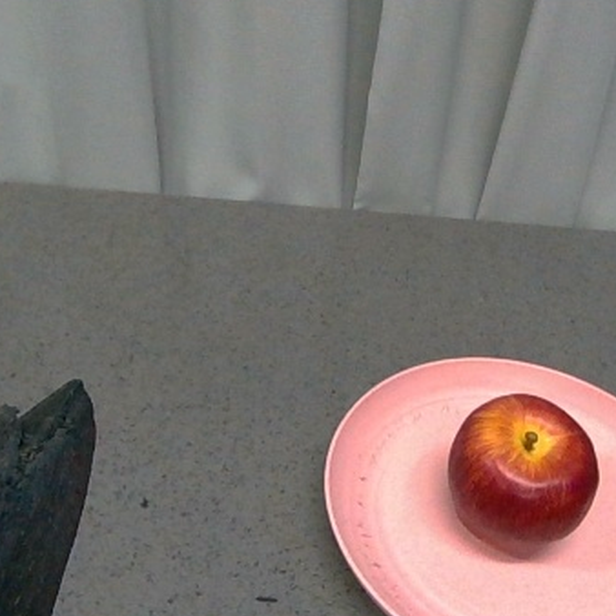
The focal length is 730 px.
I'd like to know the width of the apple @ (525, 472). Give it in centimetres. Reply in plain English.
The real width of the apple @ (525, 472) is roughly 7.6 centimeters.
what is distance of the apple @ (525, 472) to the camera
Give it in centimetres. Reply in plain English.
From the viewpoint of this photo, the apple @ (525, 472) is 37.2 centimeters away.
